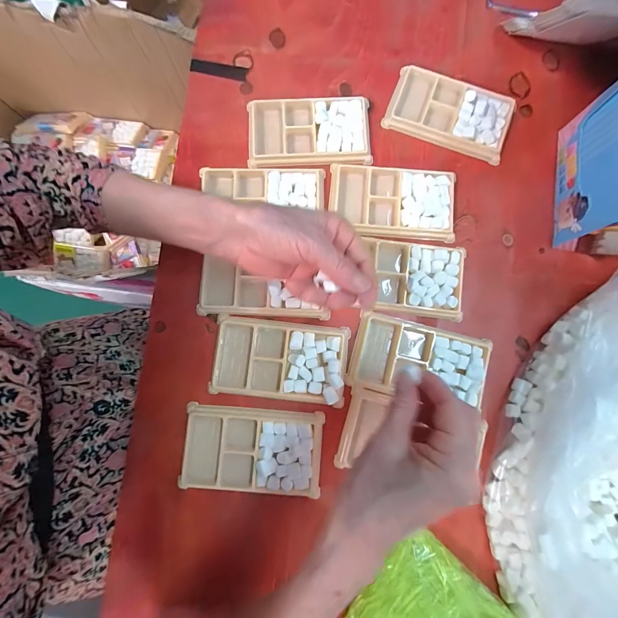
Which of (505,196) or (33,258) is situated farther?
(505,196)

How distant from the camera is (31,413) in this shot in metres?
0.242

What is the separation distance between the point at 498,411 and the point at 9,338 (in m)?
0.449

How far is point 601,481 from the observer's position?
0.287 meters

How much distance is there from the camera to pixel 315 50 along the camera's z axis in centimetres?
37.0

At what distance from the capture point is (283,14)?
380 millimetres

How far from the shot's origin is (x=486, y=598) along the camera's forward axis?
0.268m

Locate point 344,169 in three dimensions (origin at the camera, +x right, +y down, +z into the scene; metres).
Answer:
(0.040, -0.156, 0.343)

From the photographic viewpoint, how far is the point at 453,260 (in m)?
0.319

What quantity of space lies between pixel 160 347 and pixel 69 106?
67.4 centimetres

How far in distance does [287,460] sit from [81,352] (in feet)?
0.855

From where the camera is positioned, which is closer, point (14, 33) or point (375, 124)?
point (375, 124)

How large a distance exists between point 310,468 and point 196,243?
229 mm

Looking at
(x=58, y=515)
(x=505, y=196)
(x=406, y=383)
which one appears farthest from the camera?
(x=505, y=196)

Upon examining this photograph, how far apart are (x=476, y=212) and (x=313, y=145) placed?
0.197 meters

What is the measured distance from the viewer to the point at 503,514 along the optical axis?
0.952ft

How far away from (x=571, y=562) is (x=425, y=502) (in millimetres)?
200

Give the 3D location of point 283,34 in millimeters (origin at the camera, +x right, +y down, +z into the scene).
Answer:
(-31, -333, 372)

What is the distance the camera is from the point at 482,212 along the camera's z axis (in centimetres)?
34.3

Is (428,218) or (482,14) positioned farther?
(482,14)

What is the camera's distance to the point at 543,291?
326 mm

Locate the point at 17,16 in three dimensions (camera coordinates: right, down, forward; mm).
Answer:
(-469, -470, 492)

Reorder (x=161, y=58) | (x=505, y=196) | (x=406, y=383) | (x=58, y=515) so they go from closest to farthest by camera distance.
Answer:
(x=406, y=383) → (x=58, y=515) → (x=505, y=196) → (x=161, y=58)
